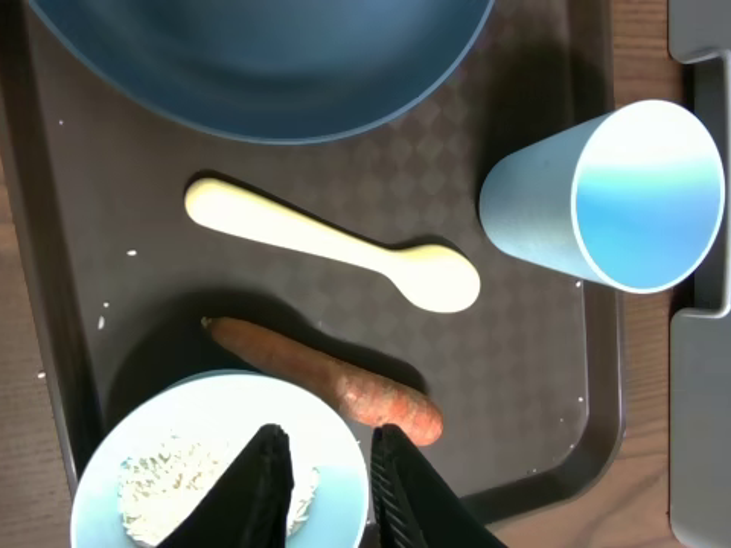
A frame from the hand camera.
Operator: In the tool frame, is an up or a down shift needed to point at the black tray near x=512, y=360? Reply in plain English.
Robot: In the gripper frame, the vertical direction toward the black tray near x=512, y=360 is down.
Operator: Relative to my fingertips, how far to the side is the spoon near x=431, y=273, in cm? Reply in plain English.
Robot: Laterally, the spoon near x=431, y=273 lies away from the gripper tips by 5.6 cm right.
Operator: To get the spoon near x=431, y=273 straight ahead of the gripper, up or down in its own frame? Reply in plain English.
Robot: For pointing at the spoon near x=431, y=273, the required vertical shift in the end effector's frame is down.
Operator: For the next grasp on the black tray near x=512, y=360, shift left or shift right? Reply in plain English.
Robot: Compared with the jaws, the black tray near x=512, y=360 is off to the right.
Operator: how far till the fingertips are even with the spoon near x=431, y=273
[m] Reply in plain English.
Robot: In the gripper's forward direction, the gap from the tips to the spoon near x=431, y=273 measures 0.162 m.
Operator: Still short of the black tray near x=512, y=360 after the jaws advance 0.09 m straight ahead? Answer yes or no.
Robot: Yes.
